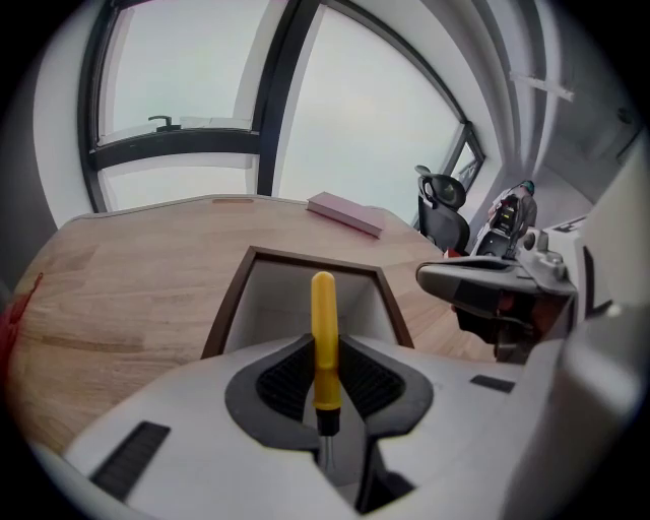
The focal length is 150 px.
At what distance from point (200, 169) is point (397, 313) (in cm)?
90.5

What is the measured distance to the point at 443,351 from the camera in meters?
0.192

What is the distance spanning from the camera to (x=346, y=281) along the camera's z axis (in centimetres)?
14.5

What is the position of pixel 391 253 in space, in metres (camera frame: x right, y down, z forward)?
(0.178, -0.018, 0.384)

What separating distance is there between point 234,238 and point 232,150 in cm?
56.4

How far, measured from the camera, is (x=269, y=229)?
0.326 meters

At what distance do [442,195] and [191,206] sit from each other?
94.6cm

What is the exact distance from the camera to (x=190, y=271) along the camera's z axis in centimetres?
19.0

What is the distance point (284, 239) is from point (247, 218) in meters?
0.118

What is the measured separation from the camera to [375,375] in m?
0.061

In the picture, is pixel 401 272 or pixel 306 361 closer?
pixel 306 361

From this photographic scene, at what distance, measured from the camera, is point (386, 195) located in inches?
46.31

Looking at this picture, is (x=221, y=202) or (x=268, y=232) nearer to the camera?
(x=268, y=232)

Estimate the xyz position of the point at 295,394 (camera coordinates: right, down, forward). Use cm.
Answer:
(-1.6, 7.6, 6.9)

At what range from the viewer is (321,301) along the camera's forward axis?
4.43 inches

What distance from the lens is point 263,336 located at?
15.5 cm

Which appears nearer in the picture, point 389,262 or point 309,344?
point 309,344

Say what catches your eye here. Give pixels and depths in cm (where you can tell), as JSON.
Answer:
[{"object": "container", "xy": [265, 296]}, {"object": "yellow handle", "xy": [323, 334], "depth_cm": 10.5}]
